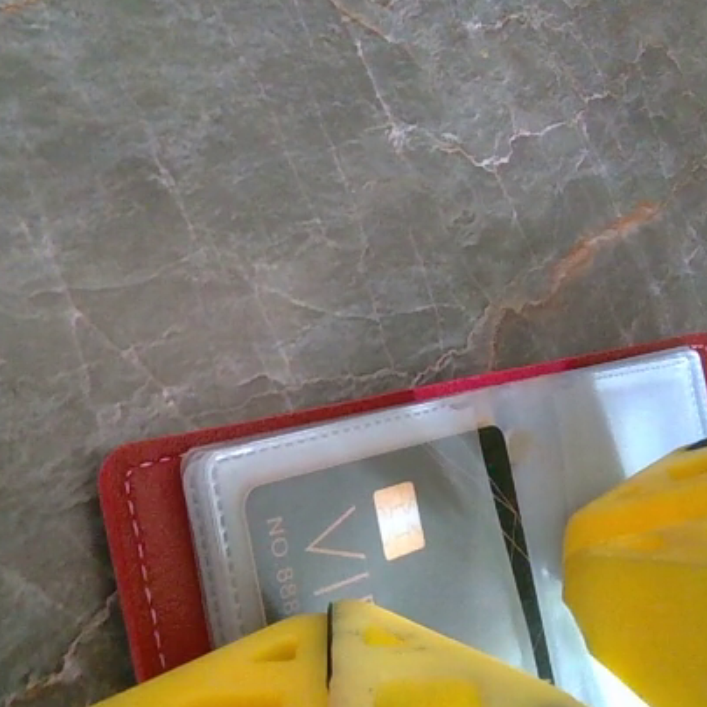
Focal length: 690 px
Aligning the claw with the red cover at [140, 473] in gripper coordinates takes 27 millimeters to the left and 21 millimeters up.
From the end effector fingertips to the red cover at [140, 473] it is 36 millimeters.
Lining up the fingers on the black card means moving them 11 millimeters to the right and 4 millimeters up.
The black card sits 110 millimeters from the camera.
